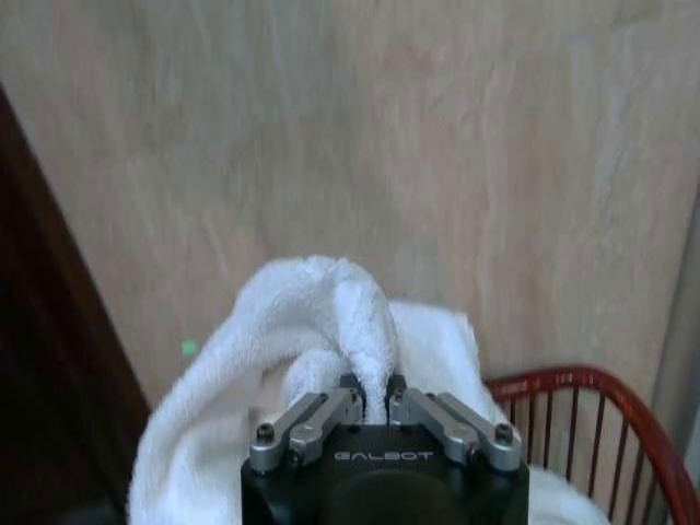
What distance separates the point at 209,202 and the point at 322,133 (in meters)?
0.104

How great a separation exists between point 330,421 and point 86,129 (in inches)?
10.56

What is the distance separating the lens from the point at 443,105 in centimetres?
27.6

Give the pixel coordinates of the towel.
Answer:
(350,318)

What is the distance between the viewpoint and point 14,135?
0.272 meters

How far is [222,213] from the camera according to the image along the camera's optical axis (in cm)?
29.9

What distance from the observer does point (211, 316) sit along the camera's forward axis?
32.8cm

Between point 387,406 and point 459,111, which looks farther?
point 459,111

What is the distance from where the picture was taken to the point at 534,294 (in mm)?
335

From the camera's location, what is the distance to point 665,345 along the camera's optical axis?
1.178 feet

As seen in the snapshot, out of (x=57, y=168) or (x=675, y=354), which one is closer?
(x=57, y=168)

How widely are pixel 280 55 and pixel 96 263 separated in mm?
214

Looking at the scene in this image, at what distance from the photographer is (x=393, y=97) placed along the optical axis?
273 mm

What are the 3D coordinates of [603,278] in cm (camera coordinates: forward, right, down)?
(33.2, 23.4, 0.8)

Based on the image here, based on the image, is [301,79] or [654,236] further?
[654,236]

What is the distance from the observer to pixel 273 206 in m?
0.299

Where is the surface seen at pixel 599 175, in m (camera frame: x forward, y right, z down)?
(0.298, 0.208, -0.058)

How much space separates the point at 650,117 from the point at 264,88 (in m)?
0.306
